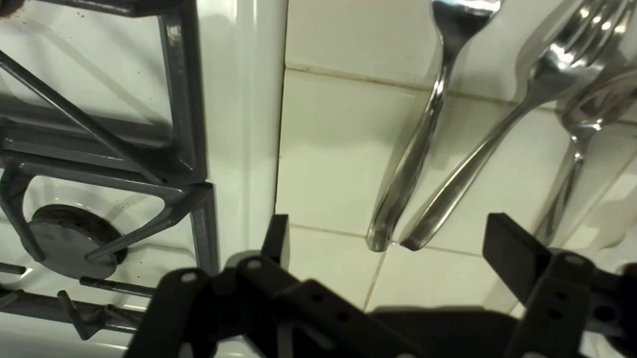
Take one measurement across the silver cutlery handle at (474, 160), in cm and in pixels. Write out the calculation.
Actual size: about 11.3 cm
Edge pixels: (407, 248), (515, 108)
Apparent size = sqrt((515 - 407)^2 + (248 - 108)^2) = 177 px
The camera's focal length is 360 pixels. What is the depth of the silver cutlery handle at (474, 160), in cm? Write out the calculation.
Distance = focal length * actual size / apparent size = 360 * 11.3 / 177 = 23.0 cm
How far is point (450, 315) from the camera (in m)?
0.094
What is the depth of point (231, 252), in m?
0.299
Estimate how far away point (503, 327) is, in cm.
8.9
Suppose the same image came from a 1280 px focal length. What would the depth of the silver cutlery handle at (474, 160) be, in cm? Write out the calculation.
Distance = focal length * actual size / apparent size = 1280 * 11.3 / 177 = 81.7 cm
